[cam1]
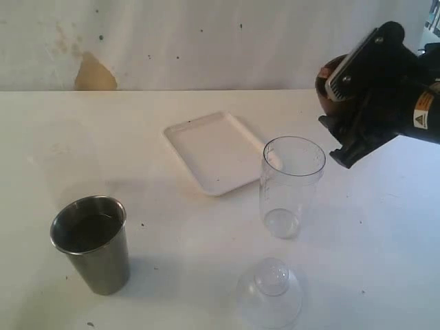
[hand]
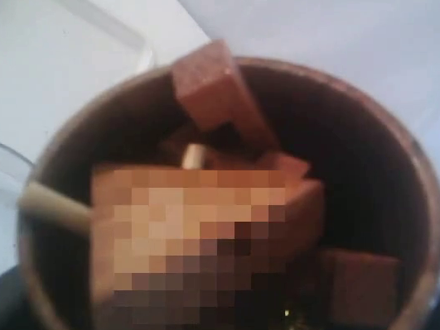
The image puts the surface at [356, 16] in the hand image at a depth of 49.4 centimetres.
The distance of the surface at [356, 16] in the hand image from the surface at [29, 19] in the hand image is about 36.7 centimetres.
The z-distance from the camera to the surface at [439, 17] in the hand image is 45.5 centimetres.
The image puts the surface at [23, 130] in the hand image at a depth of 34.1 centimetres.
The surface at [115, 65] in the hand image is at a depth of 44.1 centimetres.
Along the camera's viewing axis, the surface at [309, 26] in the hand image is 52.7 centimetres out.
